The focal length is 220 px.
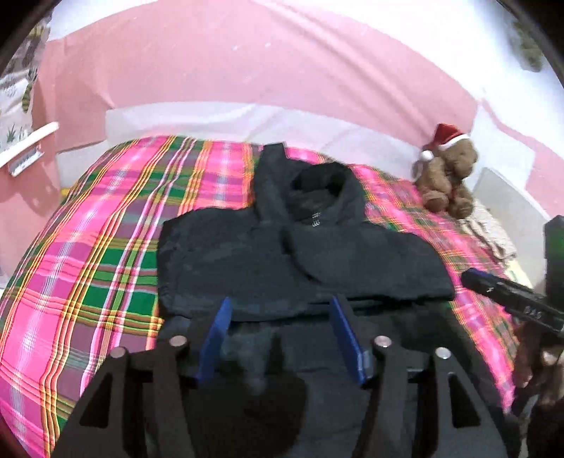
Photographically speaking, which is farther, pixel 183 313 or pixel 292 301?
pixel 292 301

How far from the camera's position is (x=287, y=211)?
15.37 inches

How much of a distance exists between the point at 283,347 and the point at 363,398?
105 millimetres

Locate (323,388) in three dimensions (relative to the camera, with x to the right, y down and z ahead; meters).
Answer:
(0.043, 0.145, 0.175)

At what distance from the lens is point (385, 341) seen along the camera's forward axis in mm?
70

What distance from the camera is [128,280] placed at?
0.248 m

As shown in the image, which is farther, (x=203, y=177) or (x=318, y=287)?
(x=203, y=177)

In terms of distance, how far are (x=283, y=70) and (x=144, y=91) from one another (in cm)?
50.4

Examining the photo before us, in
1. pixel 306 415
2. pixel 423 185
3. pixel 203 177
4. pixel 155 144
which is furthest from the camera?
pixel 423 185

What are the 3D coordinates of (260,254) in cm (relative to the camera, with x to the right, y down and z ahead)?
(-2.3, 1.7, 27.8)

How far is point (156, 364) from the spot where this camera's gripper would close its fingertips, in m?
0.084

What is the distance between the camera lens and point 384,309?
0.277m

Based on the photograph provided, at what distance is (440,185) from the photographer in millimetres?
694

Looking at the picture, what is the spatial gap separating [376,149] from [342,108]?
24.7cm

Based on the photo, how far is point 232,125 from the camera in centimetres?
69.3

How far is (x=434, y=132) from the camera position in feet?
2.277

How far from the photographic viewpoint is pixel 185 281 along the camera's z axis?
219 millimetres

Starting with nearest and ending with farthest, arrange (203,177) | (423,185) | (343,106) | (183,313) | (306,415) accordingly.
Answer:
(306,415)
(183,313)
(203,177)
(343,106)
(423,185)

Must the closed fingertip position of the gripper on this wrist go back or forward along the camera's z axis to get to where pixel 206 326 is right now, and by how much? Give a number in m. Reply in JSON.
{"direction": "back", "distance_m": 0.040}

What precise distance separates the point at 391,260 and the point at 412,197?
2.048 feet

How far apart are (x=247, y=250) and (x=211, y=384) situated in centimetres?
16.8

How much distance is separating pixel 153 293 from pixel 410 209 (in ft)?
2.671

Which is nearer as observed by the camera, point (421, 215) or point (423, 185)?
point (421, 215)

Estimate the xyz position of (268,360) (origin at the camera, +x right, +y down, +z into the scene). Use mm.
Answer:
(-10, 117, 190)

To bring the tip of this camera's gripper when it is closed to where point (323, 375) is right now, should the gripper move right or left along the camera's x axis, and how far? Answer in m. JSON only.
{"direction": "right", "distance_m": 0.046}

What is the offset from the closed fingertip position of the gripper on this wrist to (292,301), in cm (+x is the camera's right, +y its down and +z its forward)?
(1.5, 3.4, 11.4)

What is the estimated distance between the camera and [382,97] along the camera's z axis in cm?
65.3
